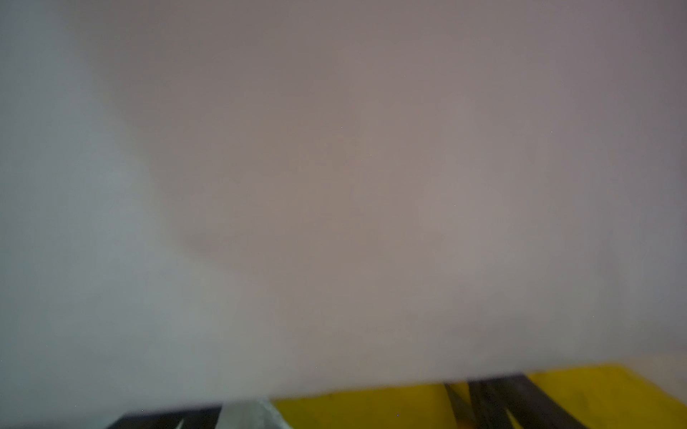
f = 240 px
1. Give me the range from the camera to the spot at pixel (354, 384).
0.12 meters
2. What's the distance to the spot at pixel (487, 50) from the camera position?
0.18 meters
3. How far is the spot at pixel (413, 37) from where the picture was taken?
0.17 meters
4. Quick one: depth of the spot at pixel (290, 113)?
0.15 meters
